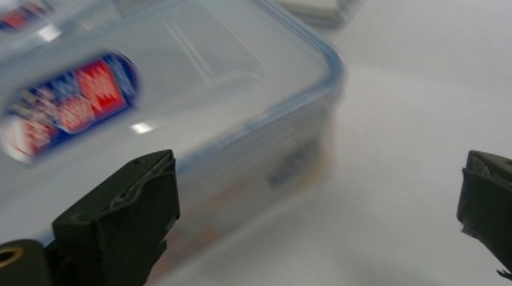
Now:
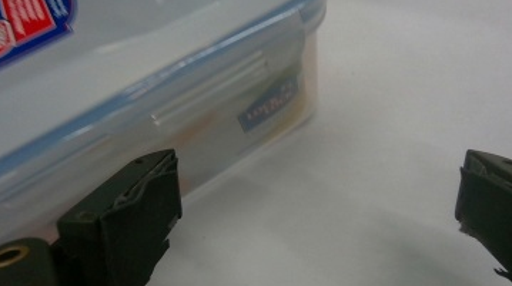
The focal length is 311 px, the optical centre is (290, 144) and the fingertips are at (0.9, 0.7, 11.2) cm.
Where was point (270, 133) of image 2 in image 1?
[293, 189]
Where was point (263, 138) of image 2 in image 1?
[287, 194]
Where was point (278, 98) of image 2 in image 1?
[303, 161]
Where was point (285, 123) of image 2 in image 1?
[308, 180]
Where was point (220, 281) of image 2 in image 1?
out of view
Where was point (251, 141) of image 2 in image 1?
[277, 196]
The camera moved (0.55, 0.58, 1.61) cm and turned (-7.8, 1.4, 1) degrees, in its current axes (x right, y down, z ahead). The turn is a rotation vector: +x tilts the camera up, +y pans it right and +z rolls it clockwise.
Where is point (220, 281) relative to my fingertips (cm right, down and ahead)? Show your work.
Same point in image 1: out of view, so can't triangulate
Estimated depth: about 12.5 cm
Right of the camera = (x - centre x) * depth / focal length = (220 - 290) * 12.5 / 311 = -2.8 cm
Down from the camera = (y - centre y) * depth / focal length = (281 - 144) * 12.5 / 311 = 5.5 cm
From the fingertips = (right, down, depth) - fingertips = (-2.8, 5.5, 12.5) - (0.9, 0.7, 11.2) = (-3.7, 4.8, 1.3) cm
Would the fingertips close on that exact spot? no
